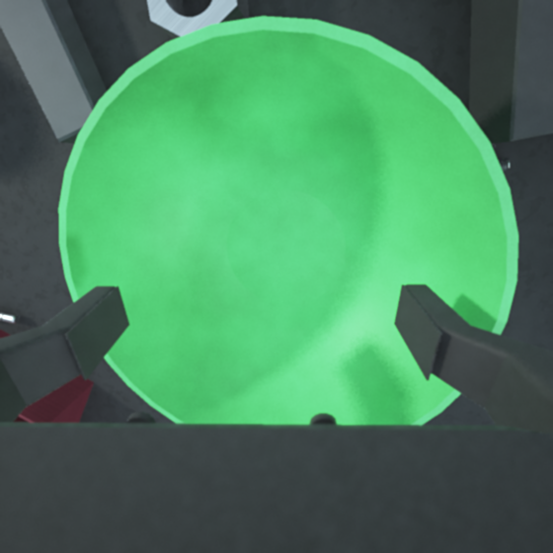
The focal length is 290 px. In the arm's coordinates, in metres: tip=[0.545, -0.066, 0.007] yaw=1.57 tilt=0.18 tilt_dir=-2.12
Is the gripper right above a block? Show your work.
Block: pixel (53, 61)
Going straight down, the gripper lands at: (282, 259)
Gap right in the picture: about -0.107 m
Gap up in the picture: about 0.100 m
Picture right, in the arm's axes = (cos(yaw), sin(yaw)) = (cos(1.57), sin(1.57)) = (0.001, 1.000)
Picture up, in the arm's axes = (-sin(yaw), cos(yaw)) = (-1.000, 0.001)
Move = gap right * picture right + gap up * picture up = -0.107 * (0.001, 1.000) + 0.100 * (-1.000, 0.001) = (-0.100, -0.107) m
Goal = tip + move = (0.545, -0.066) + (-0.100, -0.107) = (0.445, -0.173) m
Distance to move = sqrt((-0.100)^2 + (-0.107)^2) = 0.146 m
Lined up (within 0.02 m)? 0.146 >= 0.02, so no
